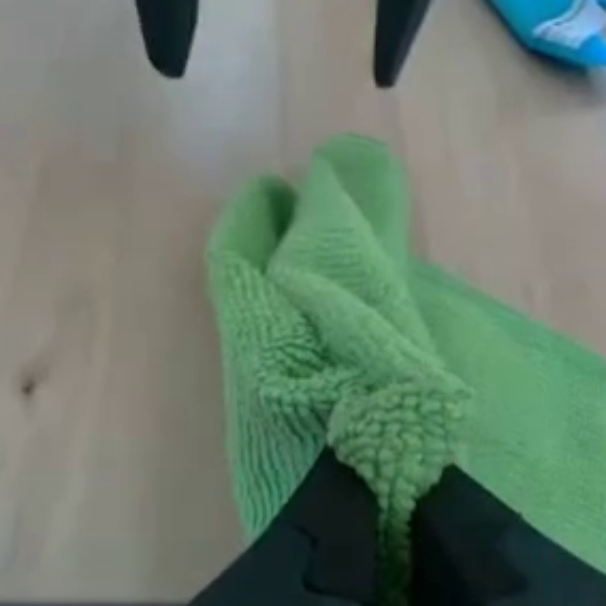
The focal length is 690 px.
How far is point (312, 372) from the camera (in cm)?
12.4
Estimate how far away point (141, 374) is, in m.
0.166
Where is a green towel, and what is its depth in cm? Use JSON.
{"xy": [387, 365], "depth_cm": 11.3}
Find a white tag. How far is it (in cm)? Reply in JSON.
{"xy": [585, 20], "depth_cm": 28.1}
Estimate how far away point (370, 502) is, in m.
0.077
